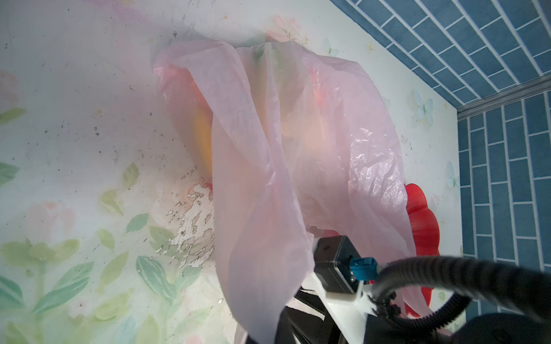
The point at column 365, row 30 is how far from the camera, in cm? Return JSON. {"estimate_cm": 51.6}
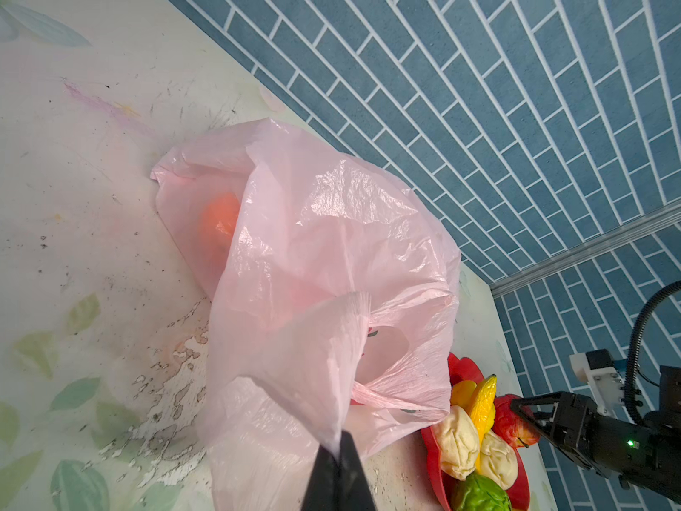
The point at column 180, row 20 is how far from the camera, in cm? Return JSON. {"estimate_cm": 45.4}
